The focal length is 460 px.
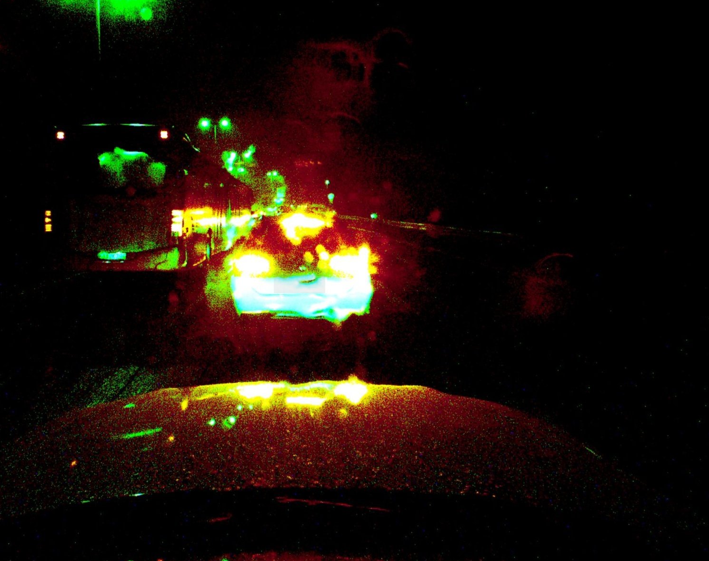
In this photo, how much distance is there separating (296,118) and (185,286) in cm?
495

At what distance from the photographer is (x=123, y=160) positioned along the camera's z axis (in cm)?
752

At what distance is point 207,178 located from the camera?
34.2 ft

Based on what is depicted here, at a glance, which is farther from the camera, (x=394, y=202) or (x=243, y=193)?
(x=394, y=202)

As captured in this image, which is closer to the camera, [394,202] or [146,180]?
[146,180]

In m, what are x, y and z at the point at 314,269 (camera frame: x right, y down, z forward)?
(-0.44, -0.12, 5.29)

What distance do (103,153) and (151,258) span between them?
6.69ft

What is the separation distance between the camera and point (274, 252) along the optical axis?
5265mm

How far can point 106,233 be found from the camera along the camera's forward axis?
764cm

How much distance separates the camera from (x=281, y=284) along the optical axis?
5.22m

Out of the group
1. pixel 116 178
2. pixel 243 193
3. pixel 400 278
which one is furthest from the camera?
pixel 243 193

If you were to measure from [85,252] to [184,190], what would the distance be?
2.04 m

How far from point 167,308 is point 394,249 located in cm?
1079

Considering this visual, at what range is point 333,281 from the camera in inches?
210

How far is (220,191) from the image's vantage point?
1321 centimetres

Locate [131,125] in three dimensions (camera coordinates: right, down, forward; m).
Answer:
(-3.95, -2.67, 7.50)

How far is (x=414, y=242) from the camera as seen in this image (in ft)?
65.1

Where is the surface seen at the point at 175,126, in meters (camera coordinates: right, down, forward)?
(-3.16, -2.69, 7.66)

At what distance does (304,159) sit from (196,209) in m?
4.70

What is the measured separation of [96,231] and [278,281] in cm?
449

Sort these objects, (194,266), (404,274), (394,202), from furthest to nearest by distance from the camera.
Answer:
(394,202)
(404,274)
(194,266)

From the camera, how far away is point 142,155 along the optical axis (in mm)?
7599

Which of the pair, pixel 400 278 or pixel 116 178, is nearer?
pixel 116 178
